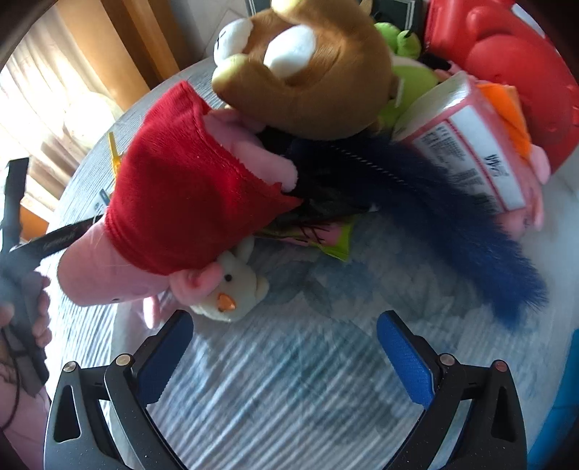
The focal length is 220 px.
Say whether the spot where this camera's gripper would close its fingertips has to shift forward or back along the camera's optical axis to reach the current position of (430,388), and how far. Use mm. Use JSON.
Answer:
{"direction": "back", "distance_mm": 73}

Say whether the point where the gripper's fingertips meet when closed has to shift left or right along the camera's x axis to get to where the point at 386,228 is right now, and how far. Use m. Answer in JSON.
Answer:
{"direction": "right", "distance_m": 0.091}

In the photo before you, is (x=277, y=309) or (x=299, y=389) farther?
(x=277, y=309)

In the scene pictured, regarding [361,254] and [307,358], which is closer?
[307,358]

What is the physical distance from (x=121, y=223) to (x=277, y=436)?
18.9 cm

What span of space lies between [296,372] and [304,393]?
0.060 feet

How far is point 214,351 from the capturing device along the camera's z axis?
0.548ft

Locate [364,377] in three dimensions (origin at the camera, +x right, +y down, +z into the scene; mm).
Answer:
(61, 99, 143)

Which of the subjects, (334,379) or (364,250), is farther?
(364,250)

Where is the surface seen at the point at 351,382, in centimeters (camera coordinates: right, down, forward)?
(5.0, 10.3, 14.3)

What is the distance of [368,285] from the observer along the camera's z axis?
173 mm

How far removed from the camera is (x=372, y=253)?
0.182 metres

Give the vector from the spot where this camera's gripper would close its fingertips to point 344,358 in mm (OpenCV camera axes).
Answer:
(44, 47, 23)

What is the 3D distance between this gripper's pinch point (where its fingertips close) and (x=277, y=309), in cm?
4.9

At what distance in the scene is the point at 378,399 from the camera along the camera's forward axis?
134mm

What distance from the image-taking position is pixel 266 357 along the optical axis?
0.161 m

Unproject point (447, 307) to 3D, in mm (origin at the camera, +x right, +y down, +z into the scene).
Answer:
(140, 51, 151)

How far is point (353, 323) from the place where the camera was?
0.533 feet

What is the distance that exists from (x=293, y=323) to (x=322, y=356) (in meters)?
0.036

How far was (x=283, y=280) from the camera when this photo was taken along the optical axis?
18.5cm

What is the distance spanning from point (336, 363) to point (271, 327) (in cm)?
5.9

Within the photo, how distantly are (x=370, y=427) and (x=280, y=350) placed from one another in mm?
101

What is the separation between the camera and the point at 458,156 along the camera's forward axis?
118 mm

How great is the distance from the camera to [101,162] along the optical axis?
0.323 m

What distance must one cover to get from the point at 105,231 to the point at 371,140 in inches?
8.17
